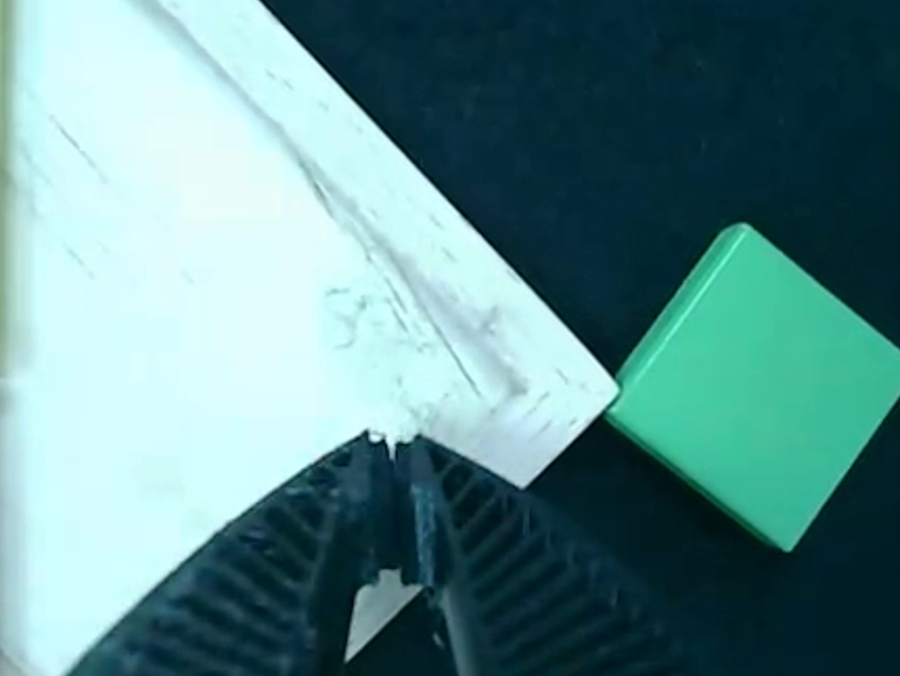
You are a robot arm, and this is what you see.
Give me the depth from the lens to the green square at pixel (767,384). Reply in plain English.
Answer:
From where the picture was taken, the green square at pixel (767,384) is about 5.6 in away.
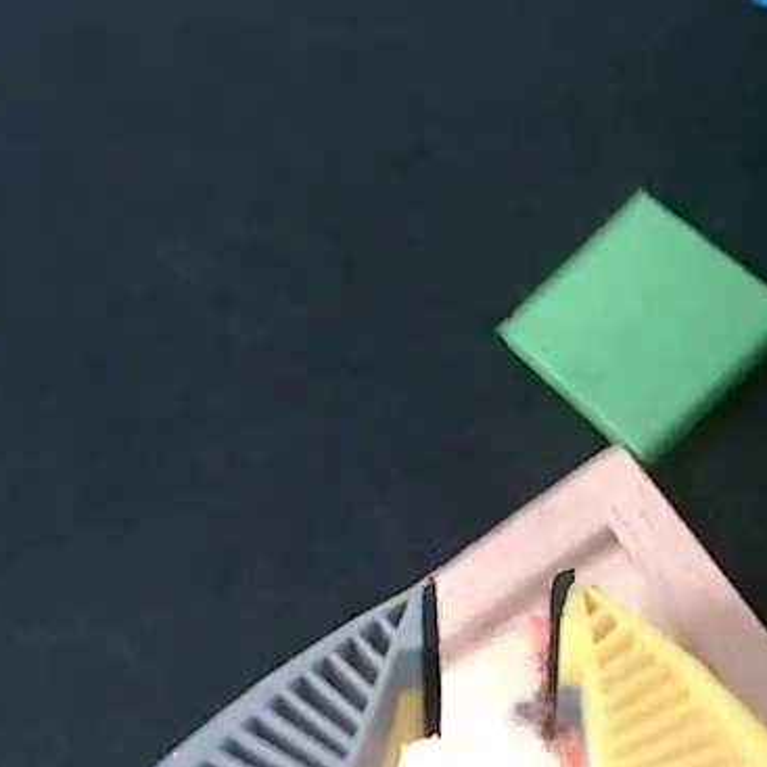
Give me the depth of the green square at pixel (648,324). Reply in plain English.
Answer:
From where the picture was taken, the green square at pixel (648,324) is about 6.2 in away.
